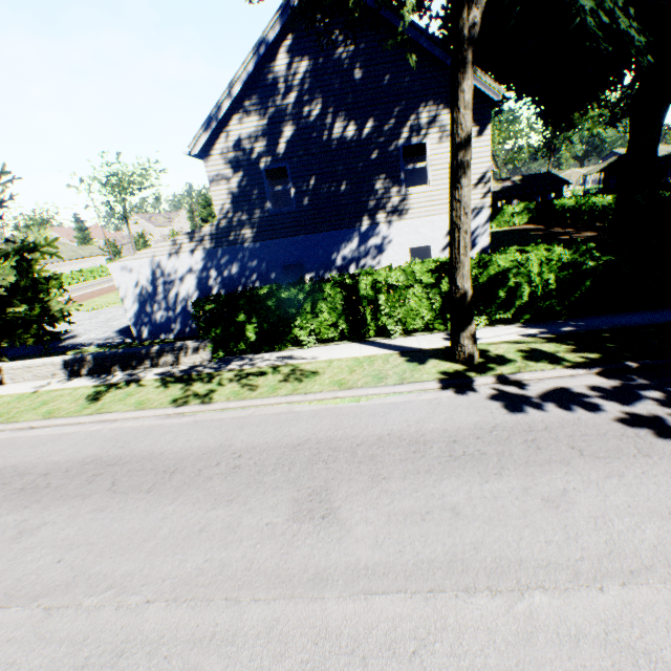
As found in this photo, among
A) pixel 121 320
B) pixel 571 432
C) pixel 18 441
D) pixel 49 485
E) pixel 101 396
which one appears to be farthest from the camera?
pixel 121 320

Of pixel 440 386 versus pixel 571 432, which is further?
pixel 440 386

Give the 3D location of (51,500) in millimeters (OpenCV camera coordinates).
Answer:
(-5059, 2945, 5984)

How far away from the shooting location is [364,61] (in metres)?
11.0

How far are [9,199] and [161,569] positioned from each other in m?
15.5

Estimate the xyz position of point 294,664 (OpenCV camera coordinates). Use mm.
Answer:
(-404, 3205, 3271)

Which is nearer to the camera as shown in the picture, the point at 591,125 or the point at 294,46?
the point at 294,46

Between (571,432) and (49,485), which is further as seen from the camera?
(49,485)

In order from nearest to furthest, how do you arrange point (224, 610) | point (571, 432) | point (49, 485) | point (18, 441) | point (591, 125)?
point (224, 610) < point (571, 432) < point (49, 485) < point (18, 441) < point (591, 125)

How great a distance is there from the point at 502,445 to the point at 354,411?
292cm

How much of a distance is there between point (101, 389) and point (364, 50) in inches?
535

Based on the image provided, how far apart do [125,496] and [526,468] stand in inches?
262

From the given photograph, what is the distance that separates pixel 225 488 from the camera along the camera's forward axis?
566 centimetres

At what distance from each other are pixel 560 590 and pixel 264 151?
1357cm

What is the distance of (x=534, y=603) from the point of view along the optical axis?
3463 millimetres

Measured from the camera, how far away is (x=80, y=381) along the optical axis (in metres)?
11.2

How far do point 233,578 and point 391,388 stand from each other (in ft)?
15.7

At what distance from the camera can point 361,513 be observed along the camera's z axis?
4.80 meters

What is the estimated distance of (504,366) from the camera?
26.2 feet

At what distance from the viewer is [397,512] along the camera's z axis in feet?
15.5

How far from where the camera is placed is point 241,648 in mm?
3457

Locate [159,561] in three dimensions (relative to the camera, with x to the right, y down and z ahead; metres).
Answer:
(-2.37, 3.05, 4.54)

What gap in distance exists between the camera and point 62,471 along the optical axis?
6.77 m
